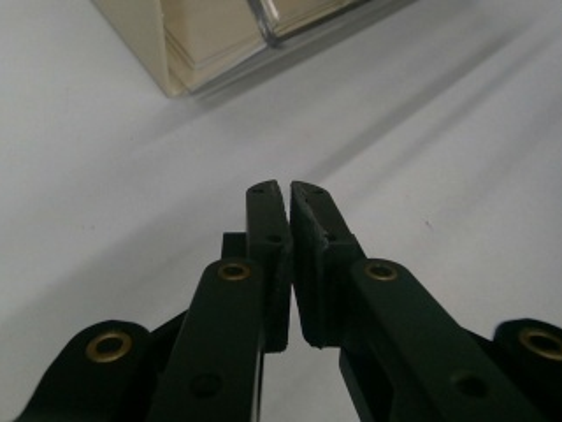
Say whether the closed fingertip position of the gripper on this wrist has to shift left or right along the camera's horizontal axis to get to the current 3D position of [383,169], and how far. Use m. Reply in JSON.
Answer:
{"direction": "right", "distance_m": 0.055}

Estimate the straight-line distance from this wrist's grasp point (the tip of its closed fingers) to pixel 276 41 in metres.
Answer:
0.061

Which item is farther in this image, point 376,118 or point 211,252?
point 376,118

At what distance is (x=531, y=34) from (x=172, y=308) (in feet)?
1.133

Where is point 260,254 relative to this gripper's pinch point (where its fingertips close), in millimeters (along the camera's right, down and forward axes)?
(-8, 3, -31)

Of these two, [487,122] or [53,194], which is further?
[487,122]

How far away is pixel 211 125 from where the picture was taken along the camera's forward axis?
0.644 feet

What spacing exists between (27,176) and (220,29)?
0.129 metres

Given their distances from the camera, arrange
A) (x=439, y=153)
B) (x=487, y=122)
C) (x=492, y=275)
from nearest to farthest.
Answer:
(x=492, y=275) < (x=439, y=153) < (x=487, y=122)

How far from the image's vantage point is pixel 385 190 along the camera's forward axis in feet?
0.705

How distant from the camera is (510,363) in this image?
0.061m

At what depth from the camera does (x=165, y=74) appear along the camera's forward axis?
0.594 ft

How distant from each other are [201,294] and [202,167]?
12.5cm

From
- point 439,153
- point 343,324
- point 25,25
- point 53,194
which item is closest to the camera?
point 343,324

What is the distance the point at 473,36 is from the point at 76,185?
294 millimetres

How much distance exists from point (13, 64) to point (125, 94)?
5.4 cm

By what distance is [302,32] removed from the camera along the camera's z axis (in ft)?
0.416

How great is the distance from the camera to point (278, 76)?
22.2 cm

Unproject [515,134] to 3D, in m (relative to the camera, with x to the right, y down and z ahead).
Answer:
(0.158, -0.052, 0.265)

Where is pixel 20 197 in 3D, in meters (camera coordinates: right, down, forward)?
(-0.112, -0.006, 0.155)

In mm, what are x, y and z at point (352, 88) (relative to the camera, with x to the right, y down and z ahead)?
(43, -75, 236)

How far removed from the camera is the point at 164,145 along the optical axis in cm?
18.4

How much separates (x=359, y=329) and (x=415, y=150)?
0.595ft

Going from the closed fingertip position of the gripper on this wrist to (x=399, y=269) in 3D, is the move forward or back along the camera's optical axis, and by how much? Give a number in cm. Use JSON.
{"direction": "back", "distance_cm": 3.5}

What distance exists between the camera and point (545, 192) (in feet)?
0.831

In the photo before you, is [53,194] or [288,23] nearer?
[288,23]

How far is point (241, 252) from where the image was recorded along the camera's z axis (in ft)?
0.292
